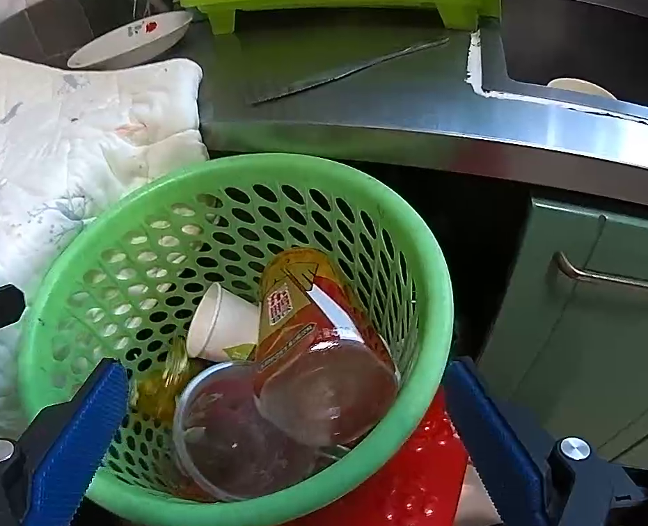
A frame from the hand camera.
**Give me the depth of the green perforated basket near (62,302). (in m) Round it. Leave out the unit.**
0.26

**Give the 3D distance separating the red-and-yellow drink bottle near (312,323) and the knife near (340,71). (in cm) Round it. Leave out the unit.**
24

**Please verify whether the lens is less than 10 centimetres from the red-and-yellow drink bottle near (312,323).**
No

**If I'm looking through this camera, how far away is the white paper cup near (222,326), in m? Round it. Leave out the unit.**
0.34

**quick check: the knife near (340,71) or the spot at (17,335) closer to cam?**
spot at (17,335)

